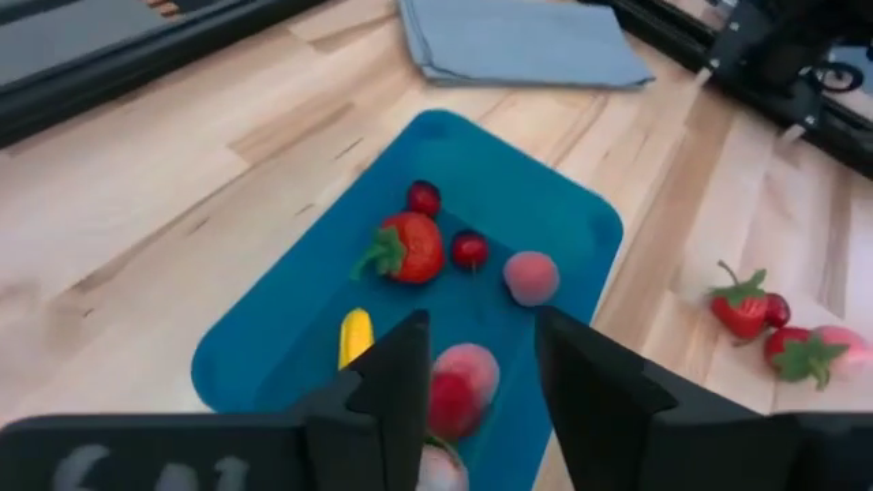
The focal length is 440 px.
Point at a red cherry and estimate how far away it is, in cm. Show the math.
Location: (468, 243)
Edges: (469, 231), (469, 269)
Size in pixels = 269 - 231 = 38 px
True size ~ 2.3 cm
Distance = focal length * true size / size in pixels = 440 * 2.3 / 38 = 26.6 cm
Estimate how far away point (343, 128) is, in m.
0.312
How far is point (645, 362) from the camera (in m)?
0.074
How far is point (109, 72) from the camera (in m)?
0.270
